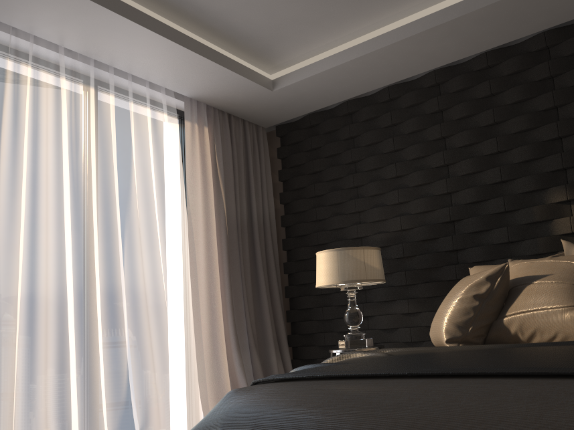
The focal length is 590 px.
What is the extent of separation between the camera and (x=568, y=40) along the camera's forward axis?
3450mm

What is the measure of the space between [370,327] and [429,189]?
44.1 inches

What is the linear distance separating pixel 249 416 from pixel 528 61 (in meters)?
2.85

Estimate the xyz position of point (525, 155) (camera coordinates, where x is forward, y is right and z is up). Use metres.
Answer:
(3.57, 1.50, 0.38)

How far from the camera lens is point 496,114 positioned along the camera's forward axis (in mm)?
3740

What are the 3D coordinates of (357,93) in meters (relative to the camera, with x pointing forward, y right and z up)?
(4.53, 0.54, 0.94)

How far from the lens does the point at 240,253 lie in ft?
15.3

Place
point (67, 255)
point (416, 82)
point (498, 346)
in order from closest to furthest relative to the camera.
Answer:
1. point (498, 346)
2. point (67, 255)
3. point (416, 82)

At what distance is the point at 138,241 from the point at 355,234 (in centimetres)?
156

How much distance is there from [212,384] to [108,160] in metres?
1.69

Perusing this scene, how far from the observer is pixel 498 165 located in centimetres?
374

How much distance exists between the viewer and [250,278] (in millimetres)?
4703

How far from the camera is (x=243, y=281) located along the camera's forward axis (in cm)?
461

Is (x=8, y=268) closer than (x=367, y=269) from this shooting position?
Yes

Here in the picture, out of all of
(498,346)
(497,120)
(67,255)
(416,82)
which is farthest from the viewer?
(416,82)

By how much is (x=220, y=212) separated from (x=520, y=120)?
226 cm

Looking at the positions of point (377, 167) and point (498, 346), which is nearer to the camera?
point (498, 346)

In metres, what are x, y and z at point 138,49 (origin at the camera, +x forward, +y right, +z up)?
(3.72, -0.89, 1.01)

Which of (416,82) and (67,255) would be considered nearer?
(67,255)

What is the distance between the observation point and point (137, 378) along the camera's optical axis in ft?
12.5

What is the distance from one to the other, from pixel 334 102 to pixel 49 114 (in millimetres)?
2089

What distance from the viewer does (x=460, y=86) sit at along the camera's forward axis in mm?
3941

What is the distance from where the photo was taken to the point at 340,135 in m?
4.69
